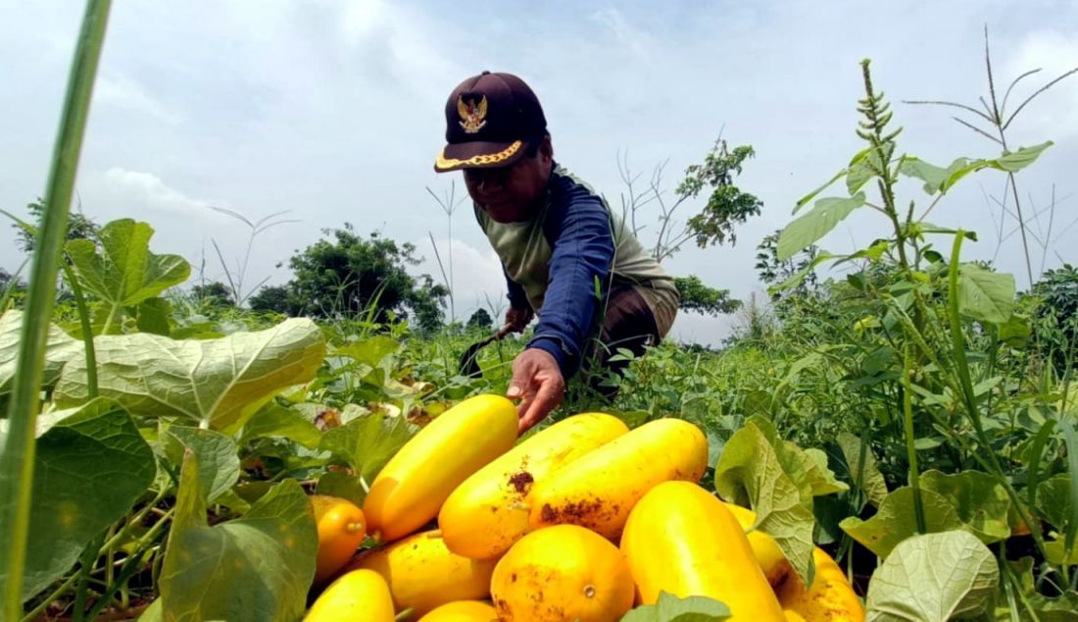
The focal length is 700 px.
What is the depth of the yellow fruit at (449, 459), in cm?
95.8
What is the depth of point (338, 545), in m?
0.859
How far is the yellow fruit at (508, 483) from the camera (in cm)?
84.9
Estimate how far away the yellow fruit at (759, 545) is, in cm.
82.2
